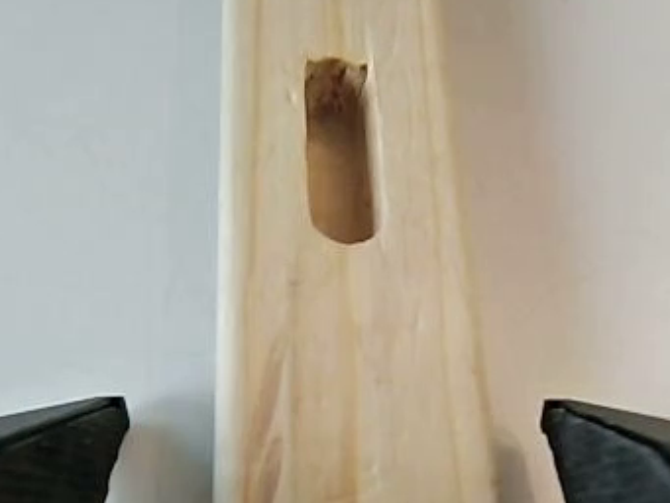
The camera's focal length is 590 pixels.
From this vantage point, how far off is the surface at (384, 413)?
8.1 centimeters.
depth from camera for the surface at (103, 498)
8.5 centimeters.
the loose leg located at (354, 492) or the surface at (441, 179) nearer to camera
The loose leg located at (354, 492).
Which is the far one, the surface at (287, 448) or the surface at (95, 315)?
The surface at (95, 315).
